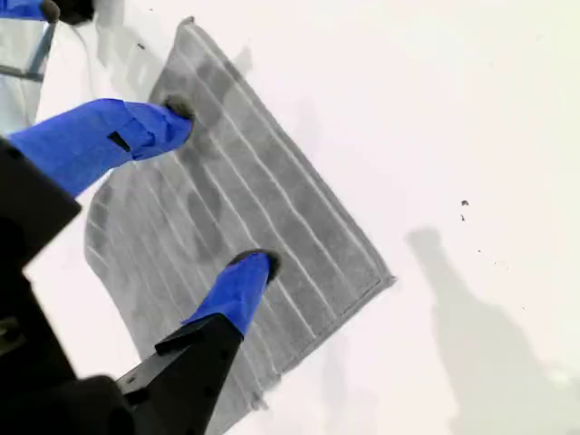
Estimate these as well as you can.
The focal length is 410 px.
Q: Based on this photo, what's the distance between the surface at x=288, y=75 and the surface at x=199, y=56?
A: 116 mm
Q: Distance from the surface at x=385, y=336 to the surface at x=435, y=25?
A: 194 mm
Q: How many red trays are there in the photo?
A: There are no red trays in the photo.
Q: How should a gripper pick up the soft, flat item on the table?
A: Pinch it gently by an edge or corner and lift it slowly so it doesn't bunch up.
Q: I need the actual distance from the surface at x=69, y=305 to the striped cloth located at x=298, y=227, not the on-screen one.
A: 436 mm
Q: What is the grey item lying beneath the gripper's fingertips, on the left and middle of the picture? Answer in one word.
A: Cloth
